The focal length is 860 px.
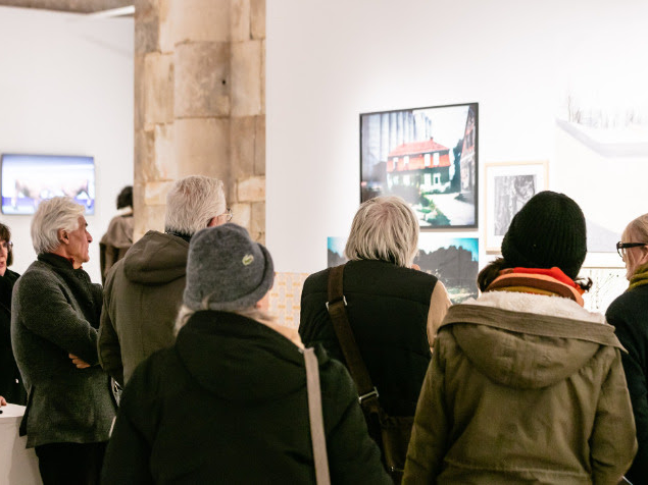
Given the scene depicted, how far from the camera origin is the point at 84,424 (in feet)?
12.1

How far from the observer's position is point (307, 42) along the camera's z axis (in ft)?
20.4

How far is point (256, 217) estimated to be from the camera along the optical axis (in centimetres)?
710

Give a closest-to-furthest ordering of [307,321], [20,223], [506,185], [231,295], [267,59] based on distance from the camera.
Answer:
1. [231,295]
2. [307,321]
3. [506,185]
4. [267,59]
5. [20,223]

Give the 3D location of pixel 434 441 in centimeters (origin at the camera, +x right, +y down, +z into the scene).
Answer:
(30, 55, 236)

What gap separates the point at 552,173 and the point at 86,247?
260cm

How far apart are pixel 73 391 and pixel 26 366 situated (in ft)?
0.77

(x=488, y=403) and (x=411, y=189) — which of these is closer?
(x=488, y=403)

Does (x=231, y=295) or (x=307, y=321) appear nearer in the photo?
(x=231, y=295)

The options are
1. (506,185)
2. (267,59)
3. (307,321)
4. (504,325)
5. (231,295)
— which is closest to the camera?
(231,295)

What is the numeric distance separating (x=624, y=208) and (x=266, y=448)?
10.9ft

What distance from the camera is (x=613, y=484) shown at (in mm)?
2271

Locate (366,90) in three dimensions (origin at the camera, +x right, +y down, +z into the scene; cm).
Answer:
(29, -105, 588)

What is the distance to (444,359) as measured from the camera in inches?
91.3

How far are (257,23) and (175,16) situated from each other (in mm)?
756

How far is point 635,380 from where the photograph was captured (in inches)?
111

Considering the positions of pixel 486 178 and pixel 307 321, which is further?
pixel 486 178

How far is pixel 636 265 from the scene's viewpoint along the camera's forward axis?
3254 mm

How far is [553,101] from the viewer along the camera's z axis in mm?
4882

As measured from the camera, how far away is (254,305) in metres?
1.91

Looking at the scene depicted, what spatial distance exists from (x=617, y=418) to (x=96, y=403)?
2.35m

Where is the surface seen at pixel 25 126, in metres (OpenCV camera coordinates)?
(-3.97, -1.54, 11.32)

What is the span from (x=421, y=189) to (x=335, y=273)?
2.55m
